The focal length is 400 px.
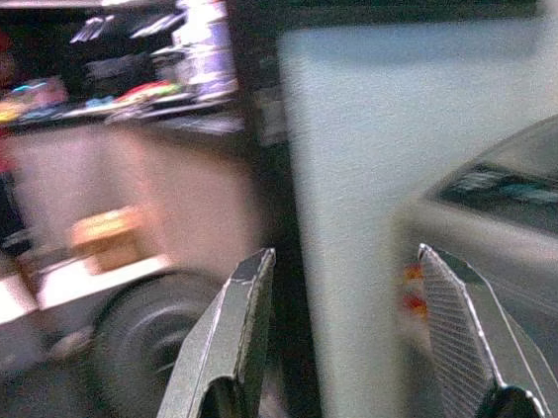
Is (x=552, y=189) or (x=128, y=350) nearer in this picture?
(x=552, y=189)

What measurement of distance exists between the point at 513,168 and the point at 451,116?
0.204 metres

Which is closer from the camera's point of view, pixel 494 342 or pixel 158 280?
pixel 494 342

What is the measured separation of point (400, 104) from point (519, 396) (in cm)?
56.6

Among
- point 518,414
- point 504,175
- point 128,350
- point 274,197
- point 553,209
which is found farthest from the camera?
point 128,350

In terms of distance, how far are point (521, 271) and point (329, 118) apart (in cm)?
28.8

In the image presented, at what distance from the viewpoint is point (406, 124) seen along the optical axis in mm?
600

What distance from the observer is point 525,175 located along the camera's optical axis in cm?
45.5

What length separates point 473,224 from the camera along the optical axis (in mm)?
395

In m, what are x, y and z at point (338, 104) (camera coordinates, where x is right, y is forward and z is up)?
(0.078, 0.526, 0.136)

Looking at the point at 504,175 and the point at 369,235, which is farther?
the point at 369,235

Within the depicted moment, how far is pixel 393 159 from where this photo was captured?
1.991ft

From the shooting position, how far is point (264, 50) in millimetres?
486

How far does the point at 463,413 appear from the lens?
0.076 metres

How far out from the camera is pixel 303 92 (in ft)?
1.634

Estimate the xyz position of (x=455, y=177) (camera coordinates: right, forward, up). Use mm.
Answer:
(222, 499, 40)

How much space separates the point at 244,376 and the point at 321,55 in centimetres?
47.8

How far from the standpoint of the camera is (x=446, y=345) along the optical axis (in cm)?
8.6

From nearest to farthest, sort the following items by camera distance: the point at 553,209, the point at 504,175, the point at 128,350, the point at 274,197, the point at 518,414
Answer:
the point at 518,414 → the point at 553,209 → the point at 504,175 → the point at 274,197 → the point at 128,350

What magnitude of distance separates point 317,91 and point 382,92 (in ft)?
0.365

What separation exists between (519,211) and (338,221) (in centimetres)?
24.9

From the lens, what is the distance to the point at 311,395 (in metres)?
0.707

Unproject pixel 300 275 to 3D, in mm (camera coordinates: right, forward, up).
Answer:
(32, 609, -101)
